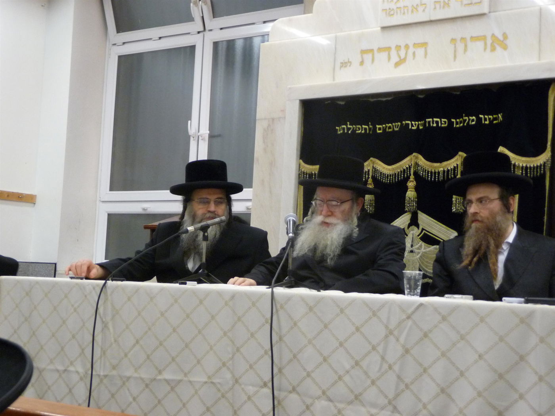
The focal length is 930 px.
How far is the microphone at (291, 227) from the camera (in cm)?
353.0
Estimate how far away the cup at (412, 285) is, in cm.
331.0
